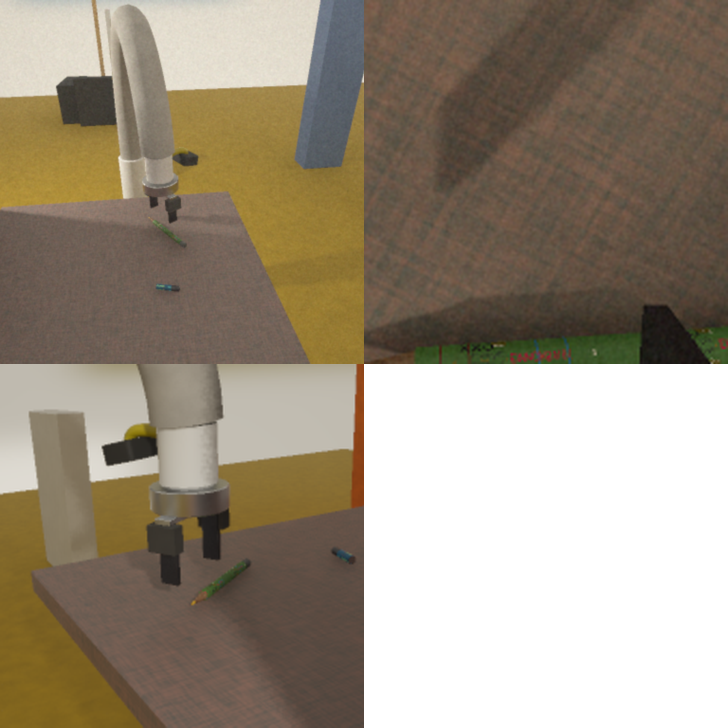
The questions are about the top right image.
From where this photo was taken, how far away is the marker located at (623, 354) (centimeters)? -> Approximately 15.5 cm.
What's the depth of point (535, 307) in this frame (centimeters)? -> 15.8 cm.
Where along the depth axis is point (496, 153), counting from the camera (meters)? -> About 0.146 m.
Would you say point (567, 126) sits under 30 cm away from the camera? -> yes
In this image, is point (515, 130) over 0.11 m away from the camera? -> yes
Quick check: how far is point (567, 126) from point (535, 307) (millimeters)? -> My estimate is 51 mm.
